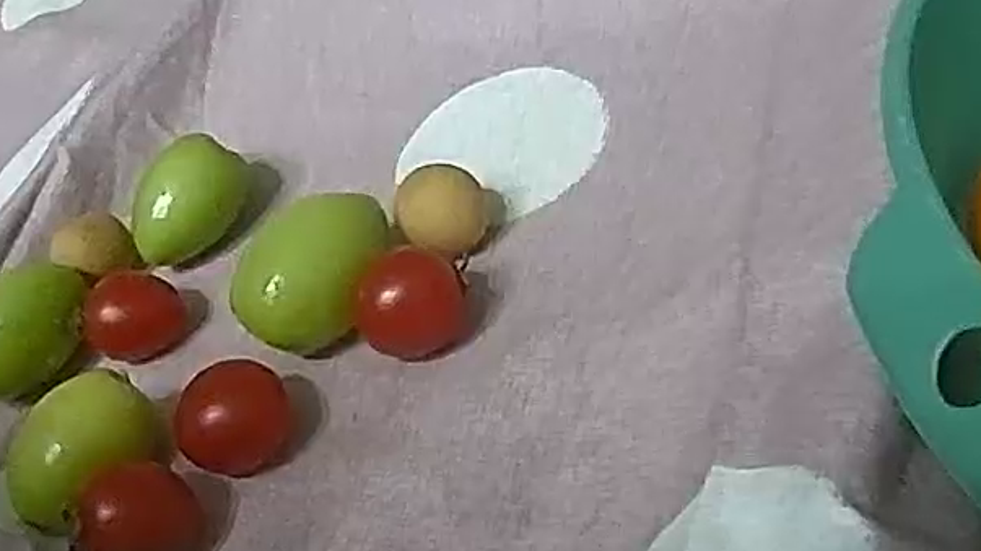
If the robot shifts sideways to the camera's right, does it go toward or away from the red tomatoes?
=> away from
In a per-half count of items, which half's total, left or right, does the red tomatoes add to?
=> left
